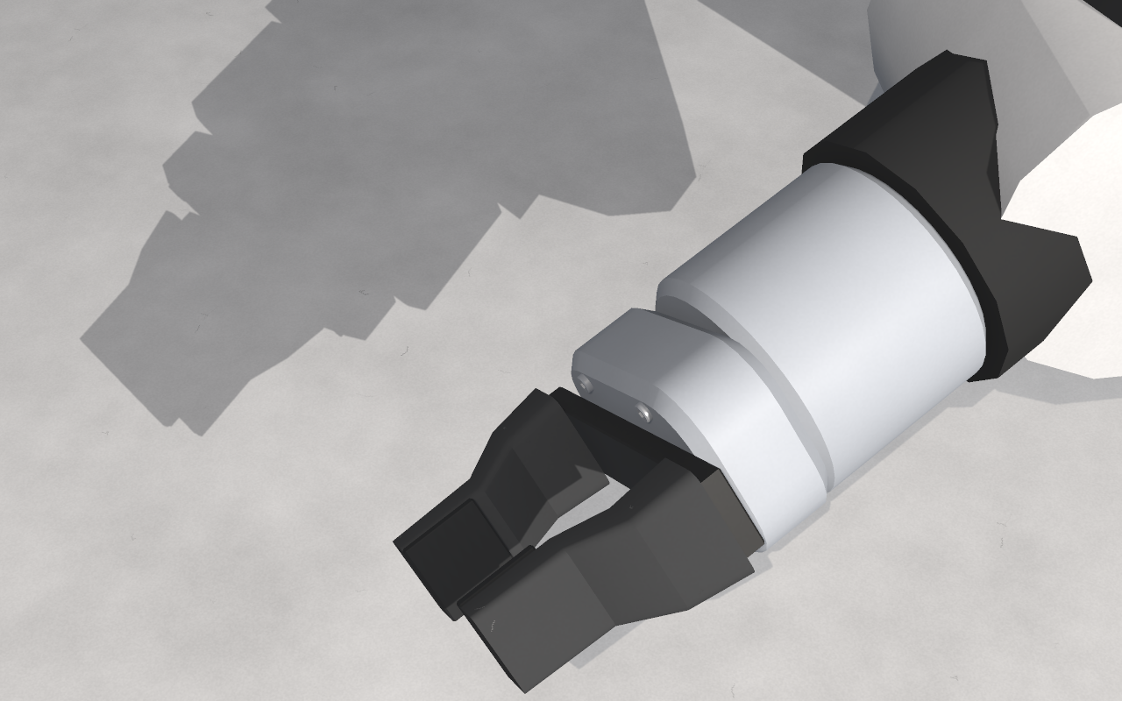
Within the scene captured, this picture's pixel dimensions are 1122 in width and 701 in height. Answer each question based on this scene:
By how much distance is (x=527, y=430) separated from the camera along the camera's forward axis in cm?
42.2

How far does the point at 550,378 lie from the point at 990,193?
0.763 feet

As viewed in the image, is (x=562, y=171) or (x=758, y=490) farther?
(x=562, y=171)

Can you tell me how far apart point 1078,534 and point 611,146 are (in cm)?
24.9

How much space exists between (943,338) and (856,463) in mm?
36

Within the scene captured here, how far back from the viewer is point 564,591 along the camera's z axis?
363 millimetres

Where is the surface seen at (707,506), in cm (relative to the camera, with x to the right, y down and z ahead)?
(3.1, 3.3, 35.5)

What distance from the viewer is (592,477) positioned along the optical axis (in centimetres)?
43.1

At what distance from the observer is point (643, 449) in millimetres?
383

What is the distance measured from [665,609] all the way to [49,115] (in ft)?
1.45

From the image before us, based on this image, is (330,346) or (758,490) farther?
(330,346)

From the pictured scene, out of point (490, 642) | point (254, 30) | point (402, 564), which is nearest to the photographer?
point (490, 642)

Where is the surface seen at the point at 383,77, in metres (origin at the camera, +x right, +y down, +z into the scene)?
(-0.076, -0.116, 0.720)

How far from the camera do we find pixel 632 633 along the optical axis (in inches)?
20.14

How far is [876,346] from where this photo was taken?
0.38 metres

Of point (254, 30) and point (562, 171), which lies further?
point (254, 30)

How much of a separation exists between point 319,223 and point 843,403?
318 millimetres

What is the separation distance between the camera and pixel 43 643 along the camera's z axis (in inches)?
20.14

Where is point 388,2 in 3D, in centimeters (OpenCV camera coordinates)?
(-7.8, -15.7, 76.2)

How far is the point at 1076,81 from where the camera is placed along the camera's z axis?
1.233ft

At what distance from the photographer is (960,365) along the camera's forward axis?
39.7cm

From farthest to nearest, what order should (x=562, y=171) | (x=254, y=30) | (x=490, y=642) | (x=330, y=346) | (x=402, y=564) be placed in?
(x=254, y=30)
(x=562, y=171)
(x=330, y=346)
(x=402, y=564)
(x=490, y=642)

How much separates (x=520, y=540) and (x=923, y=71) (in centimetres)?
15.2
